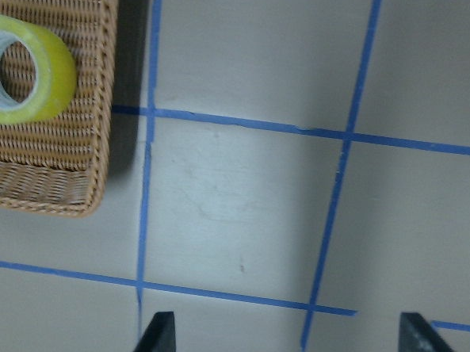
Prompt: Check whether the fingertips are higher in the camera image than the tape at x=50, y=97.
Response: no

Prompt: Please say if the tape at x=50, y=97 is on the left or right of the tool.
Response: left

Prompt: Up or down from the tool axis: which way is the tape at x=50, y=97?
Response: up

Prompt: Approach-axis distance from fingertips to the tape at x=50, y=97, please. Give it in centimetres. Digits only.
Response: 24.5

